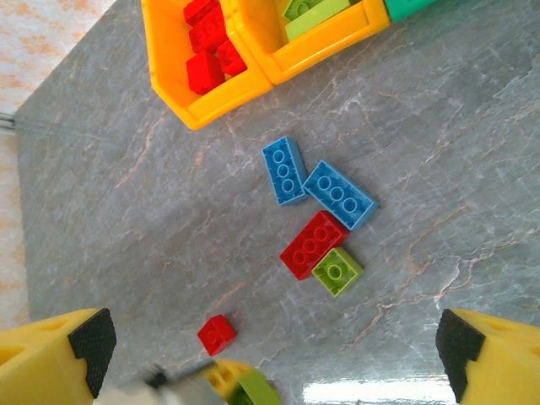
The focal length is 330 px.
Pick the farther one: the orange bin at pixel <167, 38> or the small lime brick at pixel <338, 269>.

It's the orange bin.

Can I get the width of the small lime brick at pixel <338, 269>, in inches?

About 1.4 in, judging by the image.

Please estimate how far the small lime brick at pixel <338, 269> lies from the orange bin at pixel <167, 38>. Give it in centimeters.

approx 32.6 cm

